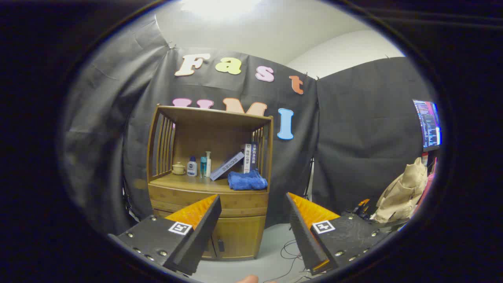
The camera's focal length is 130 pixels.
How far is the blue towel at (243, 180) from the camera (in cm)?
56.7
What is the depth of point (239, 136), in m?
0.875
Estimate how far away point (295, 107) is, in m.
1.071
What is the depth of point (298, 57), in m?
1.433
